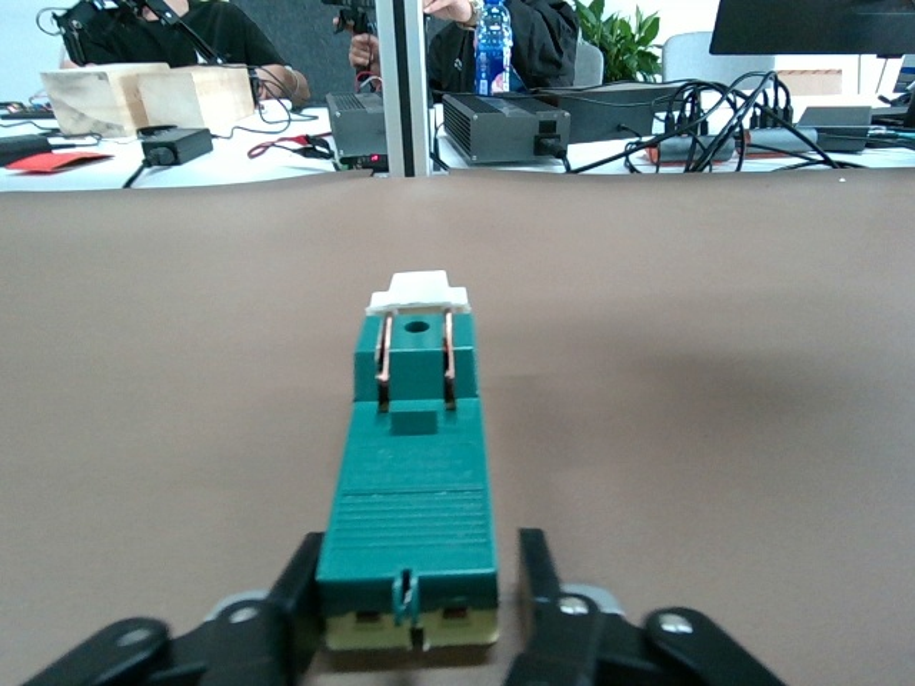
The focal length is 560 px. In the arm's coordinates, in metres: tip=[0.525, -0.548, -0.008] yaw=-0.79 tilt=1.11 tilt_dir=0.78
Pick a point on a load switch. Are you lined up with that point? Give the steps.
Load switch: at (413, 473)
Spot straight below the gripper: (427, 558)
Error right in the image ~ -0.002 m
Error up in the image ~ 0.005 m
Image right, in the arm's axes = (cos(yaw), sin(yaw)) = (cos(-0.79), sin(-0.79)) = (0.704, -0.710)
Image up, in the arm's axes = (-sin(yaw), cos(yaw)) = (0.710, 0.704)
Move = error right * image right + error up * image up = -0.002 * (0.704, -0.710) + 0.005 * (0.710, 0.704) = (0.002, 0.005) m
Goal = tip + move = (0.525, -0.548) + (0.002, 0.005) = (0.527, -0.543) m
Length of the move = sqrt(0.002**2 + 0.005**2) = 0.005 m
Lined up (within 0.02 m)? 0.005 < 0.02, so yes
